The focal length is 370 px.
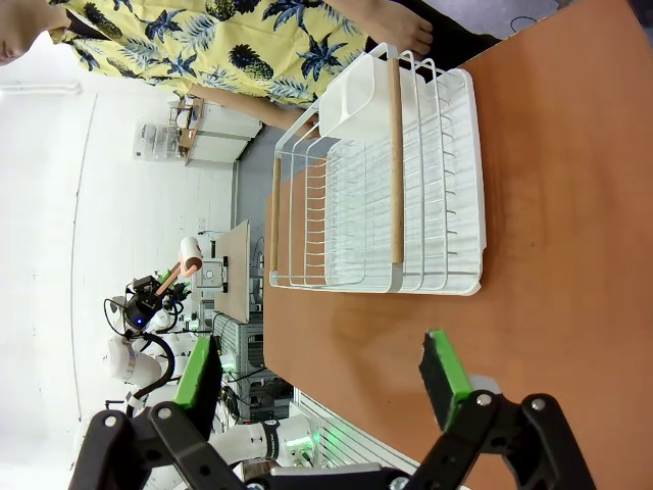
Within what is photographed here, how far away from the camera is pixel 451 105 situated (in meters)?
0.48

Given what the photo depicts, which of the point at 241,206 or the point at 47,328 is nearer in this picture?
the point at 47,328

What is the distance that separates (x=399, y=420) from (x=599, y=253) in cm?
41.0

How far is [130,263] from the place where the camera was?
10.350ft

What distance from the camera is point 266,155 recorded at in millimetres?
3136

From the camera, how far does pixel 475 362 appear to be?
17.04 inches

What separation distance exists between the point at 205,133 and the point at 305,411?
281.6cm

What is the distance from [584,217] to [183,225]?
141.29 inches

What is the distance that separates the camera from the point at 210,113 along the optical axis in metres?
2.96

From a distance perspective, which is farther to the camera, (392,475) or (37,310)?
(37,310)

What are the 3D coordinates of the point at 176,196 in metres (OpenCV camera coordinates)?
(-1.505, -0.554, 3.445)

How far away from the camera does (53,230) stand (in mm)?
2769

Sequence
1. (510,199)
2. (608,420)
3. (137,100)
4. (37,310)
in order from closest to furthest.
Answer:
(608,420) < (510,199) < (37,310) < (137,100)

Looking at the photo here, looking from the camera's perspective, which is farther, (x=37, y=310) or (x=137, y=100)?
(x=137, y=100)

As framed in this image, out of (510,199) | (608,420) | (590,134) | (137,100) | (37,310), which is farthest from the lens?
(137,100)

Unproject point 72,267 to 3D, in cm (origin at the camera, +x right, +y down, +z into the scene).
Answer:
(-234.8, 14.5, 285.0)

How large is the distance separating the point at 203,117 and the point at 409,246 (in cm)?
292.5

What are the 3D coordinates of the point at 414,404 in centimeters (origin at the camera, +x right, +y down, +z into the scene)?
(13.6, 23.7, 53.1)

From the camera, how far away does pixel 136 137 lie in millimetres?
3190

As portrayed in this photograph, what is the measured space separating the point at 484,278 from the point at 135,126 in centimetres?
376.2

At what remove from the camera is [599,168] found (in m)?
0.29

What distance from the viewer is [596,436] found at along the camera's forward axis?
26.7 centimetres

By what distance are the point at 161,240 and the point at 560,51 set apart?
3558 mm
